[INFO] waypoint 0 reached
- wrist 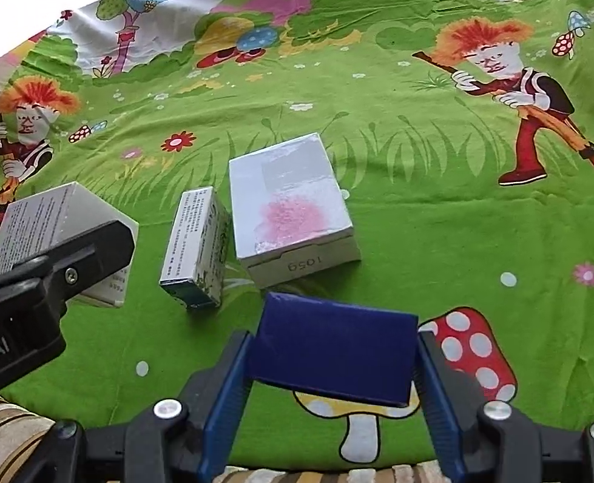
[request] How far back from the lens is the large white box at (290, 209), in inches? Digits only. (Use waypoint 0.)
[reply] 8.4
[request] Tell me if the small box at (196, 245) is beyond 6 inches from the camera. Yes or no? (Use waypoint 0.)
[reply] Yes
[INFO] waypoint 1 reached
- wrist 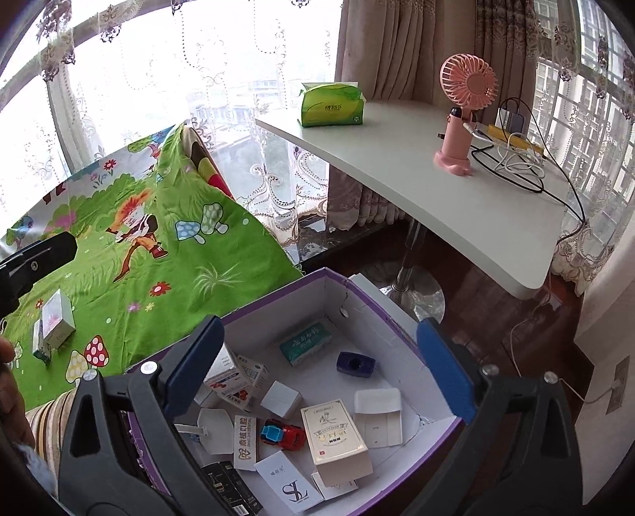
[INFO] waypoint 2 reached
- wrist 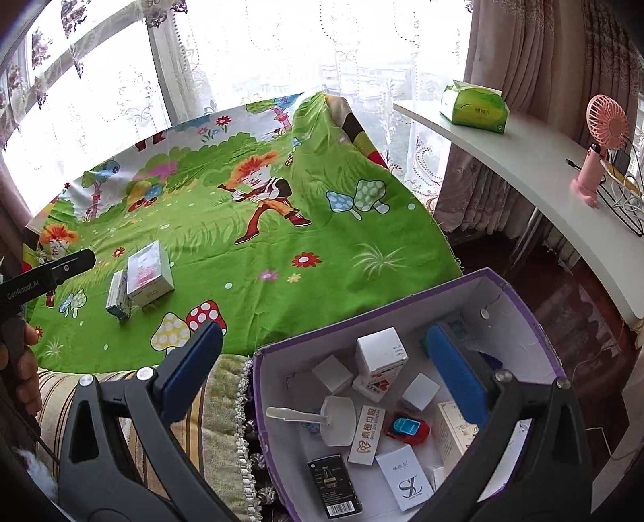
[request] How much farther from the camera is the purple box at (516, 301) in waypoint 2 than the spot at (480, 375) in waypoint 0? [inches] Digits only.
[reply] 2.7
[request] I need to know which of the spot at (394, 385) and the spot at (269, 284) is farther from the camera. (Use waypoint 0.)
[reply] spot at (269, 284)
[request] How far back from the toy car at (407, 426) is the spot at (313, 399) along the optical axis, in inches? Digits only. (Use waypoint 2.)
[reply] 2.7
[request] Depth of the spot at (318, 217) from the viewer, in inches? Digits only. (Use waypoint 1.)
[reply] 45.9
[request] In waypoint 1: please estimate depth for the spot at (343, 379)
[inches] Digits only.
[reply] 11.9
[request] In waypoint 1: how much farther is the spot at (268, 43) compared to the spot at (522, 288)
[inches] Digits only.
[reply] 14.0
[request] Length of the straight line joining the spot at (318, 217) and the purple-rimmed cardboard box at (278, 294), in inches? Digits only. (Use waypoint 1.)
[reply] 35.7
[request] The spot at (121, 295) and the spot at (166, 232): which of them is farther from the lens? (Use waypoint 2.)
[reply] spot at (166, 232)
